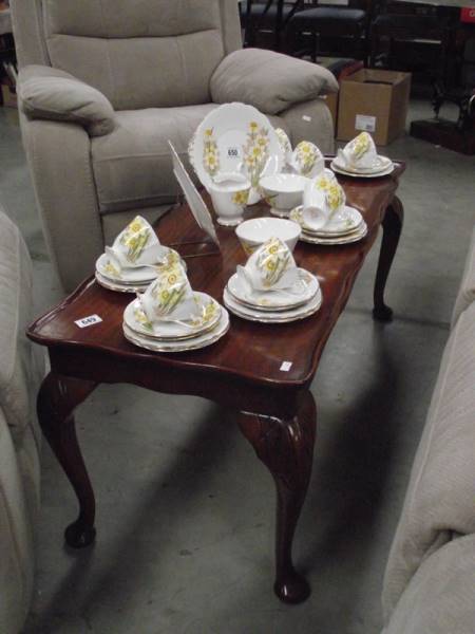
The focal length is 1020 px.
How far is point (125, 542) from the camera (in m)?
1.879
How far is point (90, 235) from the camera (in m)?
2.548
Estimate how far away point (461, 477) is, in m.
1.390
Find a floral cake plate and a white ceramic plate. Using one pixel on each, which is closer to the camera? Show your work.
Floral cake plate: at (235, 146), depth ≈ 217.9 cm
White ceramic plate: at (179, 345), depth ≈ 163.7 cm
Depths: 163.7 < 217.9
Closer to the camera: white ceramic plate
